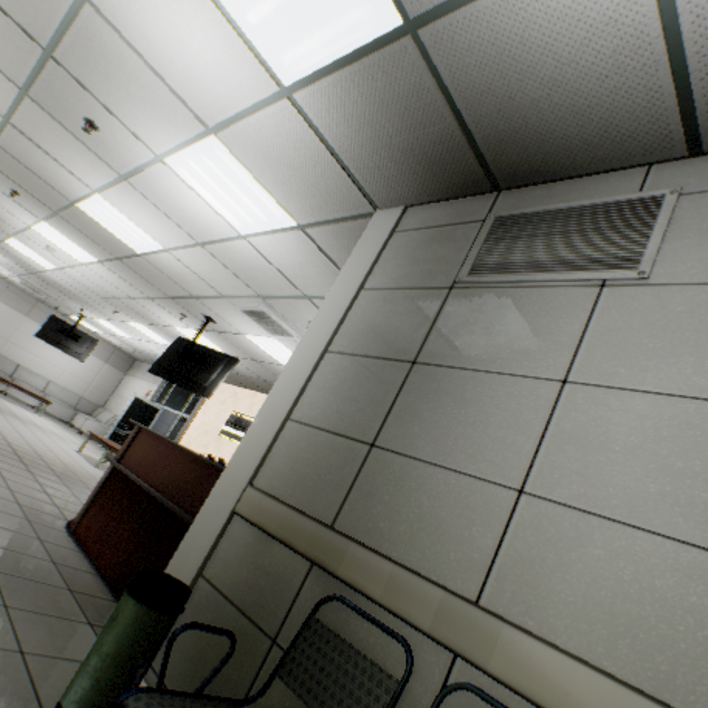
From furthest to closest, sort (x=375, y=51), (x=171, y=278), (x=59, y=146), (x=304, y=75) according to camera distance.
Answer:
(x=171, y=278), (x=59, y=146), (x=304, y=75), (x=375, y=51)

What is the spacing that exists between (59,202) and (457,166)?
628 cm

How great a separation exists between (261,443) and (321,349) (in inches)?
27.0

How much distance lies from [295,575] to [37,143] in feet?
18.6

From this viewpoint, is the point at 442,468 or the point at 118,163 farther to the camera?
the point at 118,163

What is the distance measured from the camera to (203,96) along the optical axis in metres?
3.54

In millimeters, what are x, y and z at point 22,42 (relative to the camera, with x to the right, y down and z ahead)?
(-2535, -2372, 4075)

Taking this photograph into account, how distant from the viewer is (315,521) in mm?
2302

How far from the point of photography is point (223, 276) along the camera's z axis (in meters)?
6.51

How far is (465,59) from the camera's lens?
92.8 inches

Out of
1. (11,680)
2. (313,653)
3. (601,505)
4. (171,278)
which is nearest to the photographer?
(601,505)

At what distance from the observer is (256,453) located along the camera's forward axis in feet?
9.61

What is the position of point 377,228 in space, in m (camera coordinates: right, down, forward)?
(0.17, -0.87, 3.54)

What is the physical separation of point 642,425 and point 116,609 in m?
2.25

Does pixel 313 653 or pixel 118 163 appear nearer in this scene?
pixel 313 653

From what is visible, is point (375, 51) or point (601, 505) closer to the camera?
point (601, 505)

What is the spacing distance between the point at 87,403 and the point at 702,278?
20.5m

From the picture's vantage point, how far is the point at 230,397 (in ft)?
45.4

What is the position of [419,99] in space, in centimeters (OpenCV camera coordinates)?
(35, -132, 267)

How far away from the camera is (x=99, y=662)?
6.61 feet

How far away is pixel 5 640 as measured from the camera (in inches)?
94.6

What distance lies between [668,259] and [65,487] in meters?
7.50

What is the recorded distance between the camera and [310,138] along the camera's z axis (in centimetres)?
337
